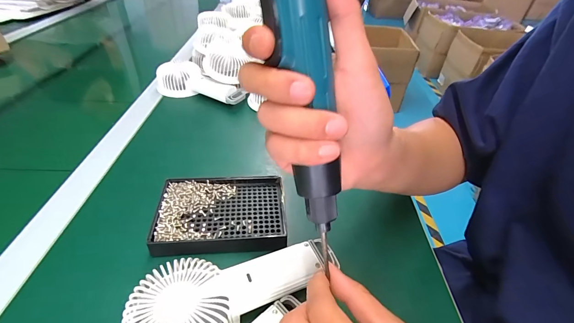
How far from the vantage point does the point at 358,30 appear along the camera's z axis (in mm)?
168

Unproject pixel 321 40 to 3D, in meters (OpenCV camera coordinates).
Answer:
(0.020, -0.072, 0.168)

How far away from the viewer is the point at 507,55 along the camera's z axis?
28.8cm

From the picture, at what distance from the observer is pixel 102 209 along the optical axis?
1.051 feet

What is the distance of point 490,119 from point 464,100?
4.4 centimetres

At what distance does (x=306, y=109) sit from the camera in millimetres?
162

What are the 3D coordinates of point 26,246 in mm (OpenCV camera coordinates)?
(-257, 84, 279)

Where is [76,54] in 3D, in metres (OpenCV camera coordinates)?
(-0.732, -0.371, 0.984)

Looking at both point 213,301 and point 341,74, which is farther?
point 213,301

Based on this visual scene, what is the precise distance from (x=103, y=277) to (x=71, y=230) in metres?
0.074

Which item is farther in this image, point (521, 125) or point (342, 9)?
point (521, 125)

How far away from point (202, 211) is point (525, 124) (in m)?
0.326

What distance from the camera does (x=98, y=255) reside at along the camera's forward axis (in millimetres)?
280

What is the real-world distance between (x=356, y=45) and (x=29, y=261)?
34.4 centimetres

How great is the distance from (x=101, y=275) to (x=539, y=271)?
40.1cm

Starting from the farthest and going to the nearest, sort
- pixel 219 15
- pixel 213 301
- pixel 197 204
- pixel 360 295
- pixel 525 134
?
1. pixel 219 15
2. pixel 197 204
3. pixel 525 134
4. pixel 213 301
5. pixel 360 295

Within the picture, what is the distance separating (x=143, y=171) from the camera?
37.2 cm

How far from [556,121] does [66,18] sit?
1122 millimetres

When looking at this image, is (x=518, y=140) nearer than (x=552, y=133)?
No

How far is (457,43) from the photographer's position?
2.005m

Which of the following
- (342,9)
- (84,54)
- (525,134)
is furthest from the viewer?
(84,54)

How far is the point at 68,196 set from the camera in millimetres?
335

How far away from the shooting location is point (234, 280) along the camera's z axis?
238 millimetres
